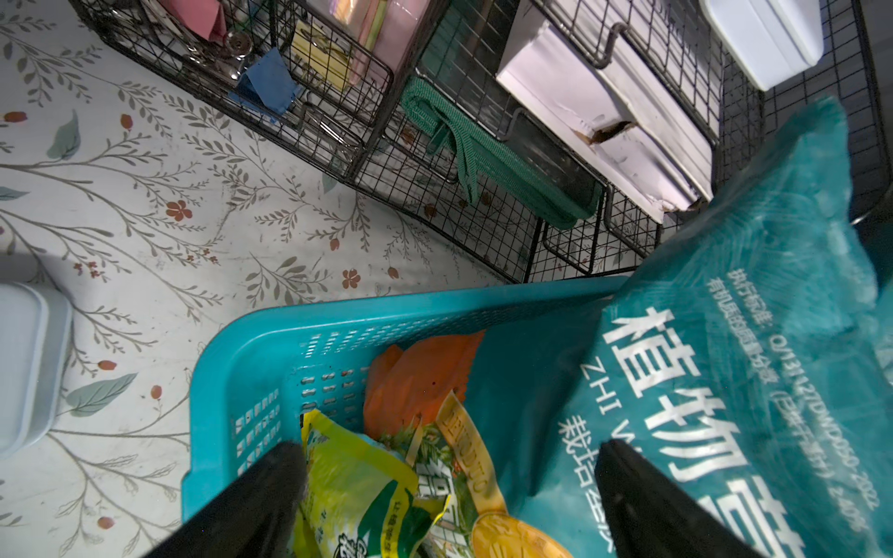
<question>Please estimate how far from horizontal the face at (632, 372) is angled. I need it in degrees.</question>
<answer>40</answer>
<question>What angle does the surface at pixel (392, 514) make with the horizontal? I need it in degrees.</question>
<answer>71</answer>
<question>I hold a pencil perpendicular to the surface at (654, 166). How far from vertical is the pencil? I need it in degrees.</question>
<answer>81</answer>
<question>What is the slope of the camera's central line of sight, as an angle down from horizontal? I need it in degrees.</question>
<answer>60</answer>
